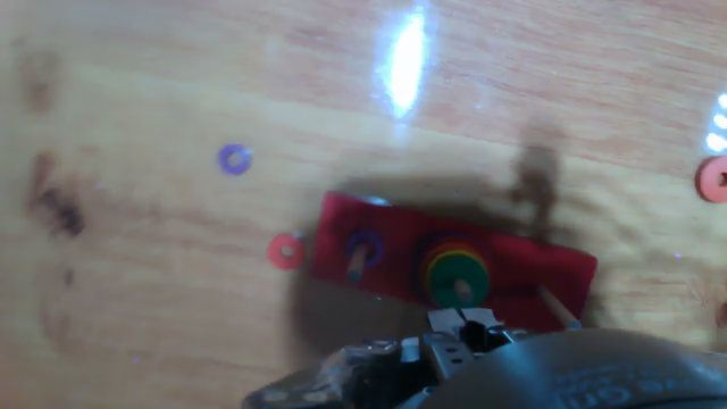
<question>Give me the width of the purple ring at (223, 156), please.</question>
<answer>2.5 cm</answer>
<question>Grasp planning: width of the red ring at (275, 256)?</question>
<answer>2.7 cm</answer>
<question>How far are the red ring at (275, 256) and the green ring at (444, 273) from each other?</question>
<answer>13.1 cm</answer>
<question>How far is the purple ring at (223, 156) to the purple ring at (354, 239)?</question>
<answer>11.6 cm</answer>
